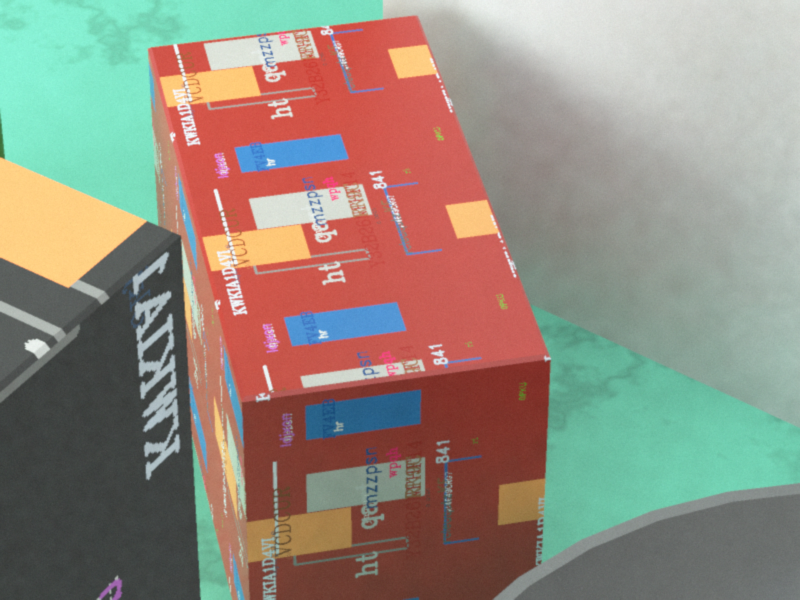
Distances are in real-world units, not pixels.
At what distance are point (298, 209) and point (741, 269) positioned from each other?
11.3 centimetres

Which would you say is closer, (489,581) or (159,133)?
(489,581)

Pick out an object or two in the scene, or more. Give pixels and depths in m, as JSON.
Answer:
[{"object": "box", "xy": [348, 320], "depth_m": 0.621}]

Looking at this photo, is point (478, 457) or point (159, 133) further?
point (159, 133)

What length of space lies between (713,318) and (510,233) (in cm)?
5.7

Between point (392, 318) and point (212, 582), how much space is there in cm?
9.1

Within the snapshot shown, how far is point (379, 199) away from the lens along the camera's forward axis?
65.1cm

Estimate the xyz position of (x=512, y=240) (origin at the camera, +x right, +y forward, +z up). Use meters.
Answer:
(0.027, 0.744, 0.014)

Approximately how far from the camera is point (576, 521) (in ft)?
2.276

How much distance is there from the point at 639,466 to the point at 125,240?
0.274 m

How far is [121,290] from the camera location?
0.448 metres

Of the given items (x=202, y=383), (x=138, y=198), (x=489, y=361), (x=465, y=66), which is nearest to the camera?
(x=489, y=361)

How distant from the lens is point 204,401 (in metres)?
0.675

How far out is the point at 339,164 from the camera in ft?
2.167

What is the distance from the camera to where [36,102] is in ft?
2.675

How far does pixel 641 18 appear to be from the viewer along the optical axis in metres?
0.680

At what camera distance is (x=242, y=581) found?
2.121 ft

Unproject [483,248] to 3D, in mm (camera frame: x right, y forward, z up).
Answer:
(17, 638, 11)
